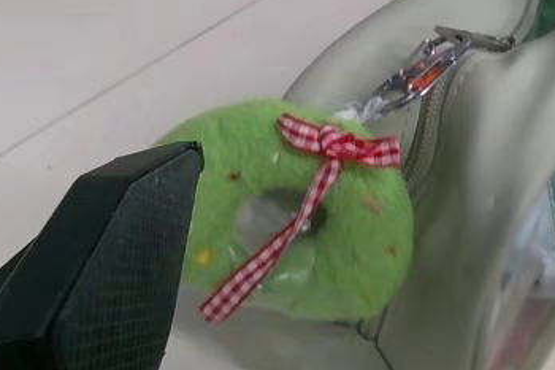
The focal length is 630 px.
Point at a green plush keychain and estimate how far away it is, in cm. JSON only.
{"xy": [302, 224], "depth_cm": 15.5}
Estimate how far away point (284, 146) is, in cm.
15.3
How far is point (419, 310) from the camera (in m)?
0.17
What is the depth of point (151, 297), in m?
0.08
